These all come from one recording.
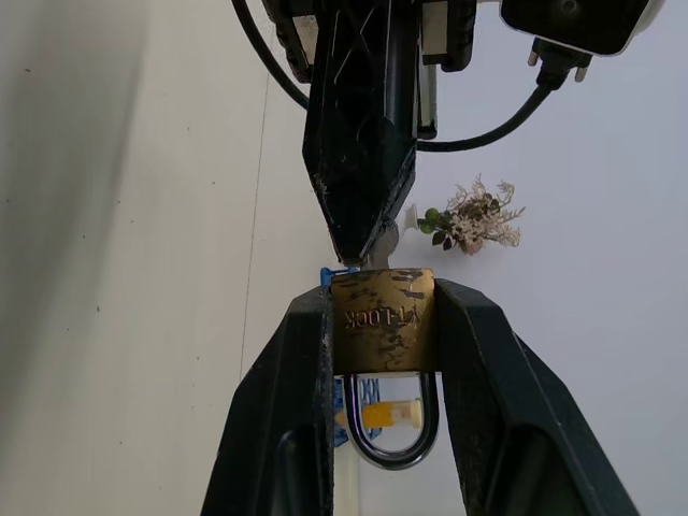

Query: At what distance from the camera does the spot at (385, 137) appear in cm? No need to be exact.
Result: 9 cm.
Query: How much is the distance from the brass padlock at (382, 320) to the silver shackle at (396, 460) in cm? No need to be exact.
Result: 3 cm.
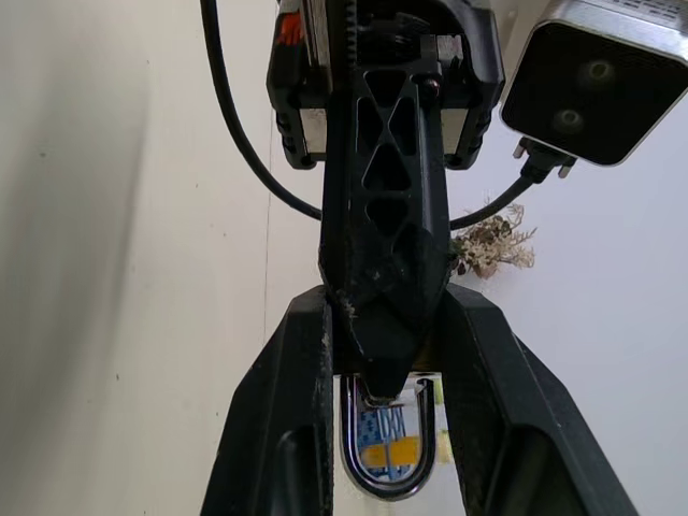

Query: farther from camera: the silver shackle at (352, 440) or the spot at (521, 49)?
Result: The spot at (521, 49).
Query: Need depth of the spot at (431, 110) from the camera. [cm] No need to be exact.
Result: 10 cm.
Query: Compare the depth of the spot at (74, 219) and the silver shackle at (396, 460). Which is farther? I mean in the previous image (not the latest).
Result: The spot at (74, 219).
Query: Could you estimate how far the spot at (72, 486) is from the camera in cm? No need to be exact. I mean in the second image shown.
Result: 17 cm.
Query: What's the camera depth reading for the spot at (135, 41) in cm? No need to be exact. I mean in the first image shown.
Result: 26 cm.
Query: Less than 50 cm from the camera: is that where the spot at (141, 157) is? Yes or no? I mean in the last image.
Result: Yes.
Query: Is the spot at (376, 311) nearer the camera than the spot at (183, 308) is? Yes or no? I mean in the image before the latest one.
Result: Yes.
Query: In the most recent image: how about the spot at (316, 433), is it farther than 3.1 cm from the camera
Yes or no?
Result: Yes.
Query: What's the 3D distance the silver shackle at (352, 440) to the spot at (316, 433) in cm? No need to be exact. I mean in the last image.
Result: 3 cm.
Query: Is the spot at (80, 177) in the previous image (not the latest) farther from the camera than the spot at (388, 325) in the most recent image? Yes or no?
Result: Yes.
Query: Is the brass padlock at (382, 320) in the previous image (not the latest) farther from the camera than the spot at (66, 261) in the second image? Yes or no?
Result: No.
